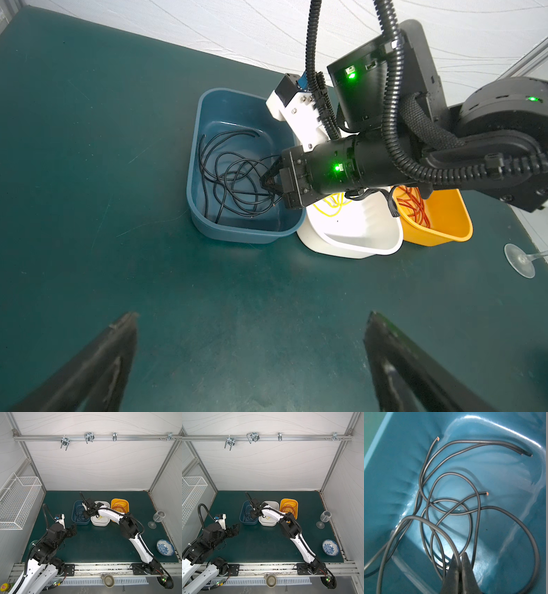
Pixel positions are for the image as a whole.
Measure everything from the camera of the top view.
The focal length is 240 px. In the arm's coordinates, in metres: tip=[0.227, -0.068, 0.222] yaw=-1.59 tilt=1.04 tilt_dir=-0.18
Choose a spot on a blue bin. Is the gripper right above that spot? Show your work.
Blue bin: pixel (238, 233)
Spot straight below the gripper: (195, 343)
Offset right in the image: about 0.034 m
Offset up in the image: about 0.106 m
Image right, in the arm's axes = (cos(yaw), sin(yaw)) = (cos(-1.59), sin(-1.59)) = (-0.019, -1.000)
Image up, in the arm's axes = (-sin(yaw), cos(yaw)) = (1.000, -0.019)
Move = offset right * image right + offset up * image up = 0.034 * (-0.019, -1.000) + 0.106 * (1.000, -0.019) = (0.105, -0.036) m
Target = tip + move = (0.227, -0.068) + (0.105, -0.036) = (0.332, -0.104) m
Distance to move = sqrt(0.105^2 + (-0.036)^2) = 0.111 m
Lined up (within 0.02 m)? 0.111 >= 0.02, so no
